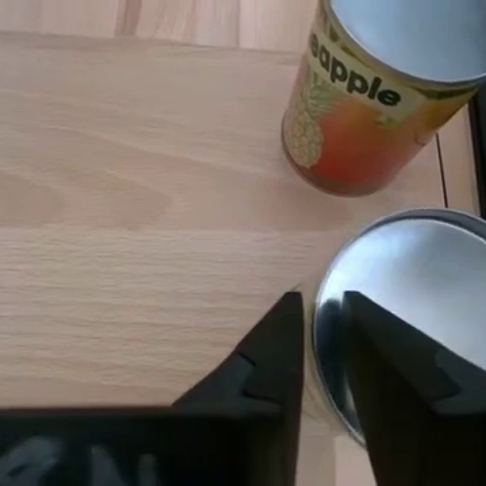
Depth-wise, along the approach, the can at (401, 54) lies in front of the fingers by 52 millimeters.
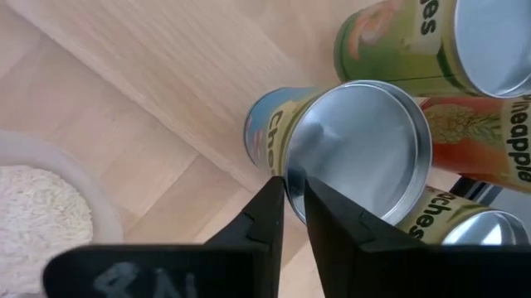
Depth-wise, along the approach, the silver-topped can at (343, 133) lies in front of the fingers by 10 millimeters.
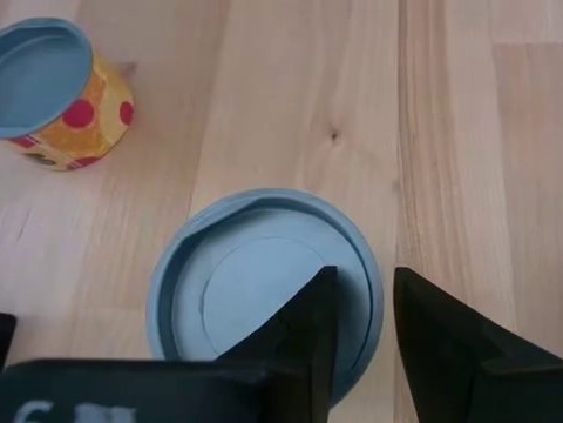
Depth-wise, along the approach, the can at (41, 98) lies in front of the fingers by 77 millimeters.
